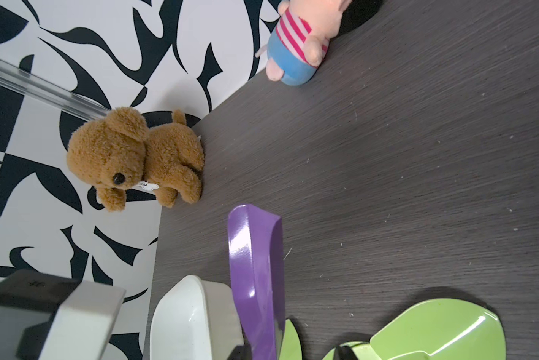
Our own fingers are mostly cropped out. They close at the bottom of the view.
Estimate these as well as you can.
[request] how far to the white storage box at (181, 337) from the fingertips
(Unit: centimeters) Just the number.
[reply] 41.2
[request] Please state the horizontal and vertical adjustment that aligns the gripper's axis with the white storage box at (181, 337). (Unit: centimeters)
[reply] left: 19.4 and down: 28.0
